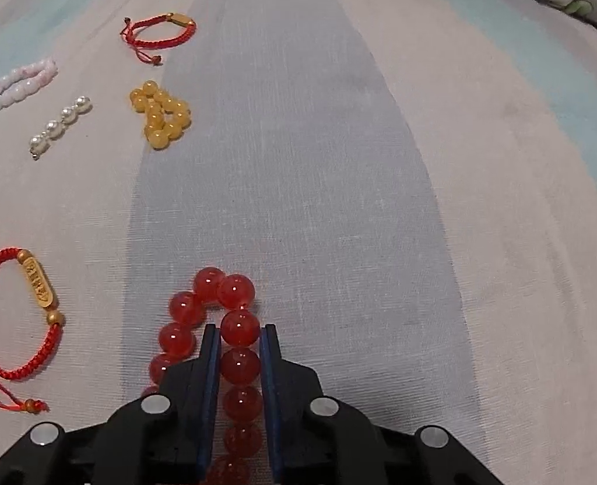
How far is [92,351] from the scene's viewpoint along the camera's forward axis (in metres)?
0.12

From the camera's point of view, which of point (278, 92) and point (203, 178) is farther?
point (278, 92)

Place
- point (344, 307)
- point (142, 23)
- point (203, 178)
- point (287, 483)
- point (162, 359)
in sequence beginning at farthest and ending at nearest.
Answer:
point (142, 23) → point (203, 178) → point (344, 307) → point (162, 359) → point (287, 483)

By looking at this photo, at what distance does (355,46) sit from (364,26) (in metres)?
0.04

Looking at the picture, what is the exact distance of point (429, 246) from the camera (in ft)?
0.52

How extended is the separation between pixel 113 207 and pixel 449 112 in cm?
20.7

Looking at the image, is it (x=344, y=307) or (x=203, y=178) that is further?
(x=203, y=178)

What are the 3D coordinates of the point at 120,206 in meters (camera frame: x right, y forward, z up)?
(-0.086, 0.159, 0.018)

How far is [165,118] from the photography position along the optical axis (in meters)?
0.19

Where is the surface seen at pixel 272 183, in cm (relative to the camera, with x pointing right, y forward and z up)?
(-1.2, 17.0, 2.8)

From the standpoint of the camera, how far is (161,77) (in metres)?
0.21

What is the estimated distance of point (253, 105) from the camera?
0.651 ft

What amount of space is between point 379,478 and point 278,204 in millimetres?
129

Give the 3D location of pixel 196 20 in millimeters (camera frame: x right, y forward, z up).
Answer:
(-84, 268, 201)

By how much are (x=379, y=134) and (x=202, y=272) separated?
0.12 meters

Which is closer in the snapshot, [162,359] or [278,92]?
[162,359]

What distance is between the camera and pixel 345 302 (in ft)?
0.47

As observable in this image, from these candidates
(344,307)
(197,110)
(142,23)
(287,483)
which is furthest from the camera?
(142,23)

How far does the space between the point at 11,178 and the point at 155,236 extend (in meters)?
0.12

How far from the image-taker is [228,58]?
0.745 feet

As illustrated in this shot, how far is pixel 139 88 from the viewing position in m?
0.21

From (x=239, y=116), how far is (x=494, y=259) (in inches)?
6.09

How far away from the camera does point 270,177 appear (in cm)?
17.2
